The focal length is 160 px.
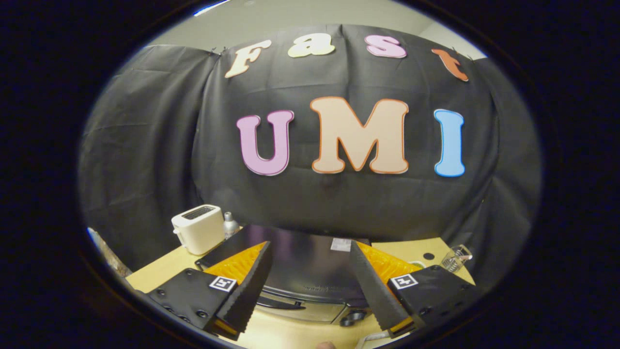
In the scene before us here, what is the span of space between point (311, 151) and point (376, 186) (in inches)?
11.12

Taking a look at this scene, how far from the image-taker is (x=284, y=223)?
2.259ft

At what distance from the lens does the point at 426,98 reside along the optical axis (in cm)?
41.8

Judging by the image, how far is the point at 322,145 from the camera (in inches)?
22.11

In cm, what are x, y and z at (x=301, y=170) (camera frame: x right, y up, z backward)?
(-4.9, 4.7, -60.9)

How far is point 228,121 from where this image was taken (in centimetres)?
63.8

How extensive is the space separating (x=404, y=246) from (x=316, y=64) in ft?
3.085

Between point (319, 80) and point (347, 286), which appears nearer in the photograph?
point (347, 286)

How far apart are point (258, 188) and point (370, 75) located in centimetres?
72.2

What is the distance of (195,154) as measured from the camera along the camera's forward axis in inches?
27.73

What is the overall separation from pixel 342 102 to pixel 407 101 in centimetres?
25.3

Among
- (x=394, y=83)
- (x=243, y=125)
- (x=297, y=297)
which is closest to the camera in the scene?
(x=297, y=297)

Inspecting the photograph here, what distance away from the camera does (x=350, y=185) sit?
576 millimetres

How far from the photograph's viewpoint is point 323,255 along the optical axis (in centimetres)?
27.6

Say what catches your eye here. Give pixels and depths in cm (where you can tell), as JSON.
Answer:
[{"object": "wooden table", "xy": [155, 274]}, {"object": "handle bar", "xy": [283, 305]}, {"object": "toaster oven", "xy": [310, 269], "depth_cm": 23.4}, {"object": "knob", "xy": [352, 318]}, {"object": "small grey bottle", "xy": [230, 225], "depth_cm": 43.6}, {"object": "white pop-up toaster", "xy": [198, 229], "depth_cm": 41.5}]

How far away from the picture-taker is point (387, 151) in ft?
1.677

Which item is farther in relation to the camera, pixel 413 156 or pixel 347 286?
pixel 413 156

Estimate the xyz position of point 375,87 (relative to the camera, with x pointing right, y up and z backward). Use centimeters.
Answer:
(23.2, 40.0, -46.5)
